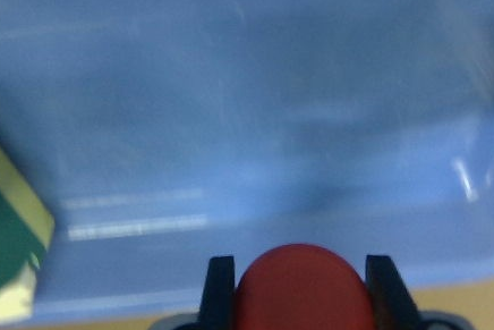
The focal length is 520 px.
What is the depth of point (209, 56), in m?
0.195
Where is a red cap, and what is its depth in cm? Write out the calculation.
Position in the image: (304, 316)
Edges: (236, 306), (369, 306)
Span in the image = 369 − 236 = 133 px
True span ≈ 3.4 cm
Distance = focal length × true span ÷ span in the image = 520 × 3.4 ÷ 133 = 13.3 cm
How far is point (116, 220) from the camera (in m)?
0.246
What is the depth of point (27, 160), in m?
0.220
